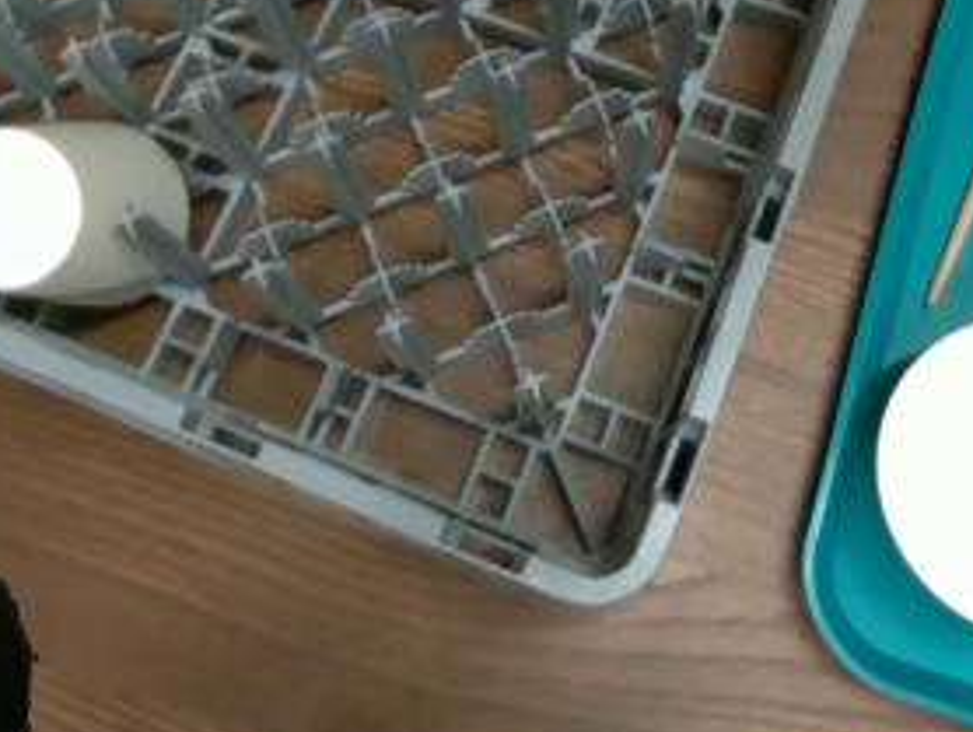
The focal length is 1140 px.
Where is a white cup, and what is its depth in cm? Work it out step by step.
Position in the image: (36, 187)
Opposite edges: (57, 124), (57, 299)
Size in pixels = 299 − 124 = 175 px
Real size ≈ 6.2 cm
Distance from the camera = focal length × real size / size in pixels = 1140 × 6.2 / 175 = 40.4 cm
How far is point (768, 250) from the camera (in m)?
0.394
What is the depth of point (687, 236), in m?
0.489
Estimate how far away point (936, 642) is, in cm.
45.1
